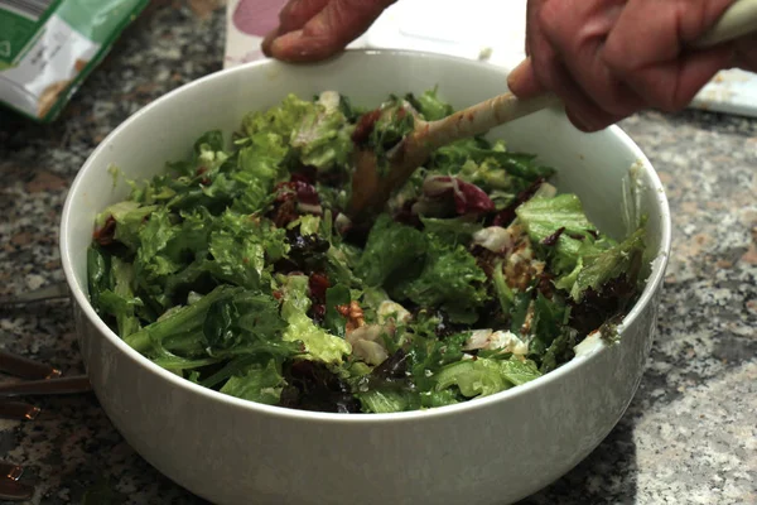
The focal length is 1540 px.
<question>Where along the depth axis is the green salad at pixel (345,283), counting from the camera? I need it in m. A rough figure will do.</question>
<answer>around 0.68 m</answer>
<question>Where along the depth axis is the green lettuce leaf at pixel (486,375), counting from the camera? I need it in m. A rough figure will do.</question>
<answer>around 0.61 m</answer>
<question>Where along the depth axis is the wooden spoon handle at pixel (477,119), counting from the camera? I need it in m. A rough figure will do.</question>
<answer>around 0.66 m</answer>
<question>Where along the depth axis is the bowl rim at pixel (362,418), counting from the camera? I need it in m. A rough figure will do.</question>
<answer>around 0.55 m</answer>
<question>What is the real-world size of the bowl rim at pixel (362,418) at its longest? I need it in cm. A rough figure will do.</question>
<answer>around 23 cm</answer>
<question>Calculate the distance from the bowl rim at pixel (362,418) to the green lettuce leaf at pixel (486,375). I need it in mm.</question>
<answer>around 78 mm</answer>
